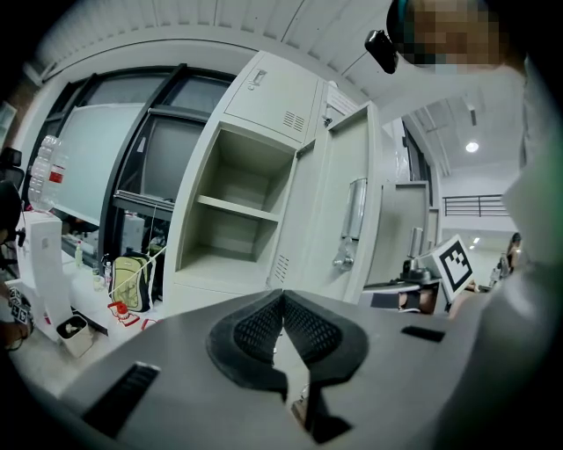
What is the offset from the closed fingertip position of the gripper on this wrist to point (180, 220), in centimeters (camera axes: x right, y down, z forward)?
(-24.7, -6.4, 16.4)

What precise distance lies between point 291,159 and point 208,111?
110.5cm

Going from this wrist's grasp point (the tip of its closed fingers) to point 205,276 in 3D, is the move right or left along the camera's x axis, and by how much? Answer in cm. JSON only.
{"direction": "left", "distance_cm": 20.6}

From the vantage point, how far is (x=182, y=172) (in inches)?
36.89

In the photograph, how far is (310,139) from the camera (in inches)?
15.45

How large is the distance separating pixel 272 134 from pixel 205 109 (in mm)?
1113

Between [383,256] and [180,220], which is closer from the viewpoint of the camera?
[180,220]

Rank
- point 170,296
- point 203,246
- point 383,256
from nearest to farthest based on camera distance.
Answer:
point 170,296 < point 383,256 < point 203,246

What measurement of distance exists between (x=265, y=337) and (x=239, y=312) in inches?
1.20

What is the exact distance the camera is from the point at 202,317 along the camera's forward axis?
5.7 cm

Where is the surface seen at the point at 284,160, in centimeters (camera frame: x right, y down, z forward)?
(1.4, -23.9, 46.5)

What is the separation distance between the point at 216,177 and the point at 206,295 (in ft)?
1.942

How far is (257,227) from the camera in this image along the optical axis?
733 millimetres

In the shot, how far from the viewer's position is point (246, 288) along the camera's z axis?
33.5cm

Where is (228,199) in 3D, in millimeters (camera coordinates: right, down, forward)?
(-291, -136, 699)

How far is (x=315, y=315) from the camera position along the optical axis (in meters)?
0.067

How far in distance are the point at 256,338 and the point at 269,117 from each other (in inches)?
19.13

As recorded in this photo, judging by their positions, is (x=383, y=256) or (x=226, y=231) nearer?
(x=383, y=256)

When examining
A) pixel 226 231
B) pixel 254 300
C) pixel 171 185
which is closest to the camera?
pixel 254 300

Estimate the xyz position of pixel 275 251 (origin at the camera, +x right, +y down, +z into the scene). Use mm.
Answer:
(-14, 77, 366)

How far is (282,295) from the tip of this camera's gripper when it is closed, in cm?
1.3

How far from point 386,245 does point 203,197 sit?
57.9cm

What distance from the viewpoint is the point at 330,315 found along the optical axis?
63mm

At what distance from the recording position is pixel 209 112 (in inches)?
34.07

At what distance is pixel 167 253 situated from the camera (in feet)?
0.861

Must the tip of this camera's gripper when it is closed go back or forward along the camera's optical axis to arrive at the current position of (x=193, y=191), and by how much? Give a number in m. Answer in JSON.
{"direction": "forward", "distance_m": 0.185}

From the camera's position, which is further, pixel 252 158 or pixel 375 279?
pixel 252 158
